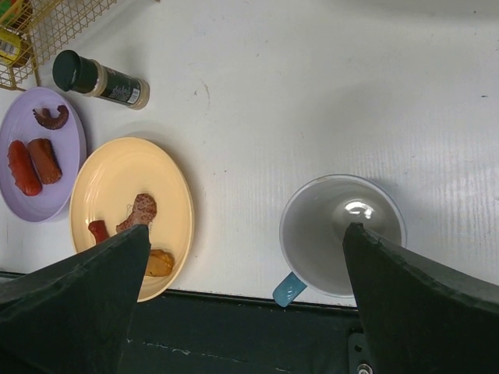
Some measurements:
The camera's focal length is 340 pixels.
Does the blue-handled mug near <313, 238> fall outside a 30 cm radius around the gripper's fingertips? No.
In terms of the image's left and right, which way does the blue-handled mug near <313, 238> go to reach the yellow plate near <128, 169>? Left.
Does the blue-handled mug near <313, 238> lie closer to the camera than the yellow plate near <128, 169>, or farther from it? Closer.
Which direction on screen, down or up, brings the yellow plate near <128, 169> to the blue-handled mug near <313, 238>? Down.
